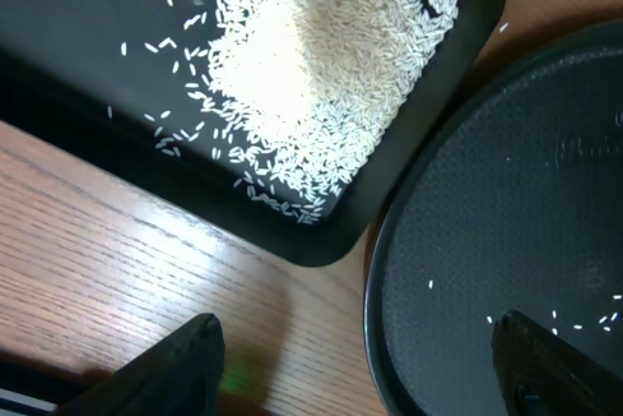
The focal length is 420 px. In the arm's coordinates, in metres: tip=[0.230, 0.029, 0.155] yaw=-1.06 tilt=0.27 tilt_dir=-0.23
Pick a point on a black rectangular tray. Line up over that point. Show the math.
Black rectangular tray: at (46, 12)
Going straight down, the gripper lands at: (307, 175)
Offset right in the picture ~ -0.129 m
Offset up in the picture ~ 0.088 m
Picture right, in the arm's axes = (cos(yaw), sin(yaw)) = (cos(-1.06), sin(-1.06)) = (0.489, -0.872)
Picture up, in the arm's axes = (-sin(yaw), cos(yaw)) = (0.872, 0.489)
Move = offset right * picture right + offset up * picture up = -0.129 * (0.489, -0.872) + 0.088 * (0.872, 0.489) = (0.014, 0.156) m
Target = tip + move = (0.230, 0.029) + (0.014, 0.156) = (0.244, 0.185) m
Distance to move = sqrt(0.014**2 + 0.156**2) = 0.157 m
Lined up before moving (within 0.02 m)? 0.157 >= 0.02, so no
